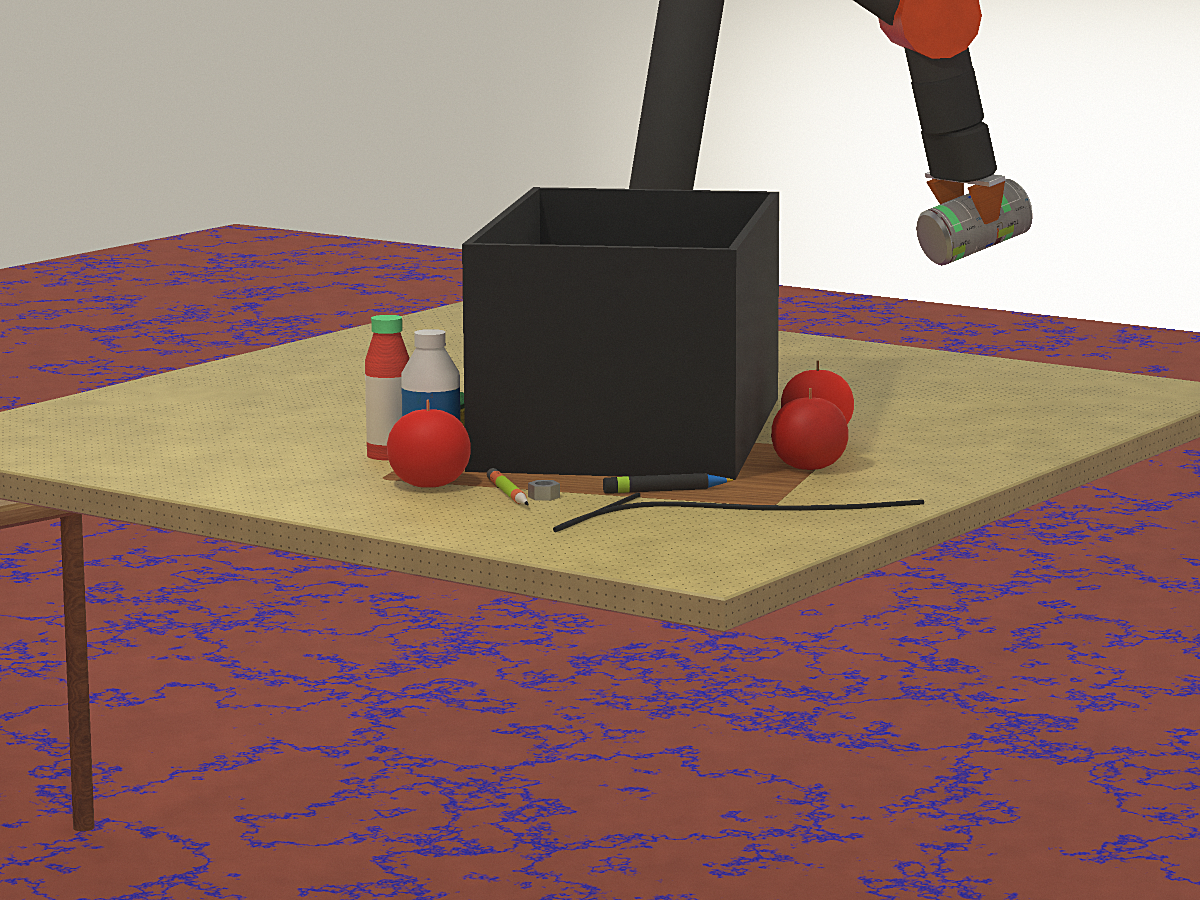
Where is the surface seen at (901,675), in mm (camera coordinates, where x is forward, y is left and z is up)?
(5099, -460, -344)

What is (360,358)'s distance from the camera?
3.752 m

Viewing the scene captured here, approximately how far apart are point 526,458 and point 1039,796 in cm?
157.4

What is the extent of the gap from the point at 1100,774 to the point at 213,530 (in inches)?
75.40

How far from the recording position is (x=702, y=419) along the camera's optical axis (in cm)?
315.0

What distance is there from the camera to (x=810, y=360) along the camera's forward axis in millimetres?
3728

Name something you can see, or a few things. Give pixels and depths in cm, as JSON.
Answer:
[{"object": "marker", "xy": [661, 483], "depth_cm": 310.7}, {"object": "bottle", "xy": [383, 382], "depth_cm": 323.2}]

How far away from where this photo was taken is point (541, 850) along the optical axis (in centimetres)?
433.2

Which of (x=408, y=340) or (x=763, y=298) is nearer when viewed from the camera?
(x=763, y=298)

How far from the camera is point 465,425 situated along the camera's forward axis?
3188 millimetres

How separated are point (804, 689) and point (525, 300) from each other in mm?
1980

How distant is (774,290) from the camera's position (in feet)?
11.339

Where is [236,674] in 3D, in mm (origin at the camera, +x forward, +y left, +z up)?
(5122, 557, -344)

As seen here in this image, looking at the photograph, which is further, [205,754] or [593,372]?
[205,754]

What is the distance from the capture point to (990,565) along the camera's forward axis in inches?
226.03

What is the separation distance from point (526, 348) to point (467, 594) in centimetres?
243.9

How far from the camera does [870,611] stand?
5456mm
